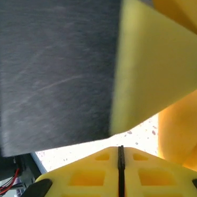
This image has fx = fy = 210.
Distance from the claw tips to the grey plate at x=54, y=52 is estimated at 63 millimetres.
